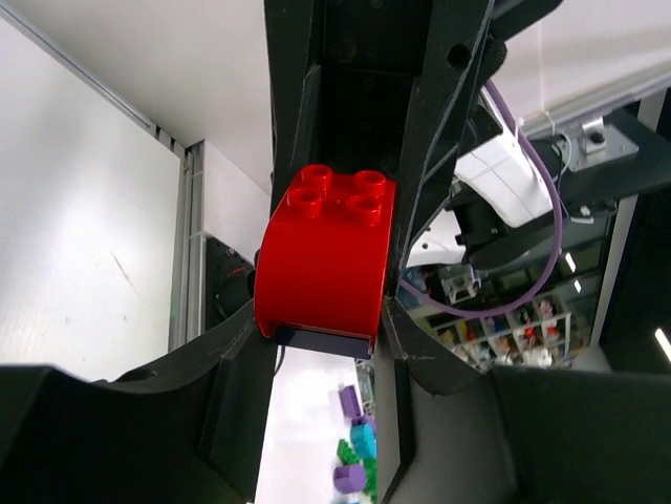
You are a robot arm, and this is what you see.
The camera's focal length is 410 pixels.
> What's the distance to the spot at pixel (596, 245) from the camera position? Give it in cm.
about 462.7 centimetres
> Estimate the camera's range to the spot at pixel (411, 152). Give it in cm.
about 13.3 centimetres
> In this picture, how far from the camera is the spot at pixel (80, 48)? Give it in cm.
about 51.8 centimetres
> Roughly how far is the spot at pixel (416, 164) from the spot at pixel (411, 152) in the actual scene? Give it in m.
about 0.004 metres
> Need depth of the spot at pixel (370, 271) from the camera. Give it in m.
about 0.102 metres
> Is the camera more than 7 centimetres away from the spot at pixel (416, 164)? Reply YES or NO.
YES
